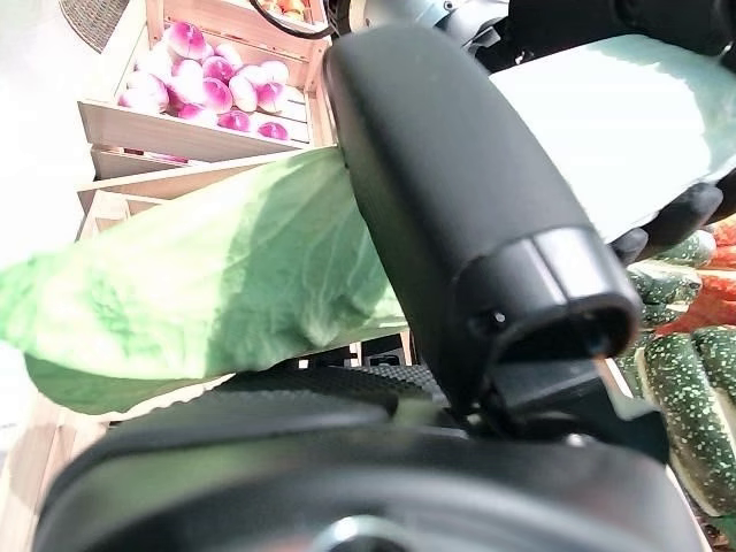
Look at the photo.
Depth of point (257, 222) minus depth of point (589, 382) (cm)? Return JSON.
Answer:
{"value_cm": 4.3}
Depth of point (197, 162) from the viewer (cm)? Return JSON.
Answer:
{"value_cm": 51.3}
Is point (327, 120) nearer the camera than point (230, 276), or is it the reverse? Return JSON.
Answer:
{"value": "point (230, 276)"}
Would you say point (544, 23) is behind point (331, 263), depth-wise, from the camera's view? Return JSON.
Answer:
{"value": true}
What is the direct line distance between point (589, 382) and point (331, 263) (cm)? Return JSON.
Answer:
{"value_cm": 6.5}
